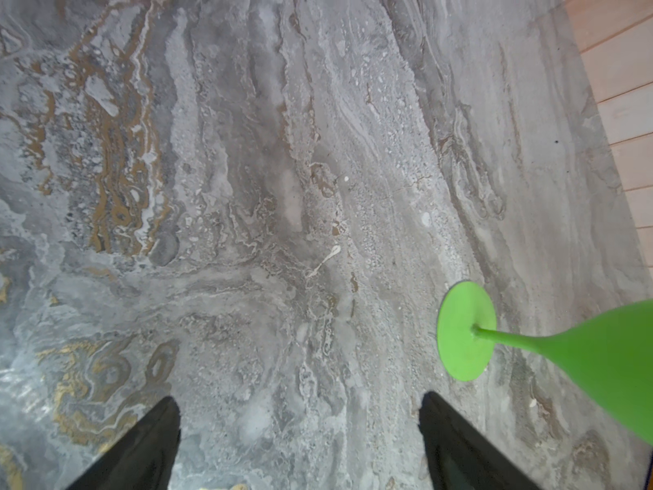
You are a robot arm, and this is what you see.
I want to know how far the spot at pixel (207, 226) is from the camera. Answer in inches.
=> 5 inches
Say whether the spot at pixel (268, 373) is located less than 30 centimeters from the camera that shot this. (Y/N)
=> Y
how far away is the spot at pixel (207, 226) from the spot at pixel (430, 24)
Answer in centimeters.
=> 24 centimeters
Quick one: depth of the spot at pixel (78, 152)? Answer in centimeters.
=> 11 centimeters
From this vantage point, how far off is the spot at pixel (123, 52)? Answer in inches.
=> 5 inches
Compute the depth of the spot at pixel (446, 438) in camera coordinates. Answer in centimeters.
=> 8 centimeters
